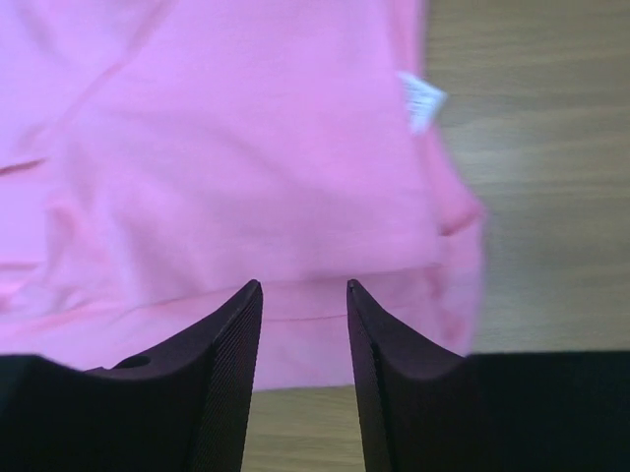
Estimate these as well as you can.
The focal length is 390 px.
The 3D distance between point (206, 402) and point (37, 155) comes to 8.5 in.
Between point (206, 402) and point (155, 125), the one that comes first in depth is point (206, 402).
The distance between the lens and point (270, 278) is 8.4 in.
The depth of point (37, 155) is 8.6 in.
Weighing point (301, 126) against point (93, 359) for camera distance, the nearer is point (301, 126).
